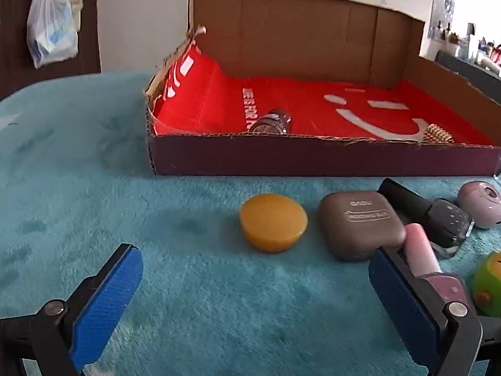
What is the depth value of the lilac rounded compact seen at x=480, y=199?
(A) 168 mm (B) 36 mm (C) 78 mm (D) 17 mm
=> (A) 168 mm
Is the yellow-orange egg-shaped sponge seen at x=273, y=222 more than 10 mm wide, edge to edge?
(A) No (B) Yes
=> (B) Yes
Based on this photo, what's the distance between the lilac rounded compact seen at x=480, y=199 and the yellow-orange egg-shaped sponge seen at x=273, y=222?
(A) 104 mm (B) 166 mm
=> (B) 166 mm
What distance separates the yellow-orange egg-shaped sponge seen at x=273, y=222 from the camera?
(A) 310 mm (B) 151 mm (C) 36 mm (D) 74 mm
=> (B) 151 mm
